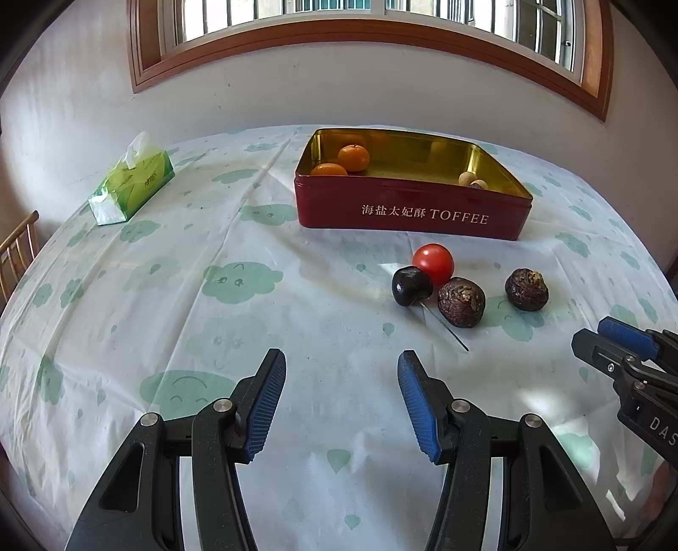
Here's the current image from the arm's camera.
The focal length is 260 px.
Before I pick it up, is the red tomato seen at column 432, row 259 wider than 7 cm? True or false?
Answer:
false
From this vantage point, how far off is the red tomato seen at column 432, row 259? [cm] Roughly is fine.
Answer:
about 17 cm
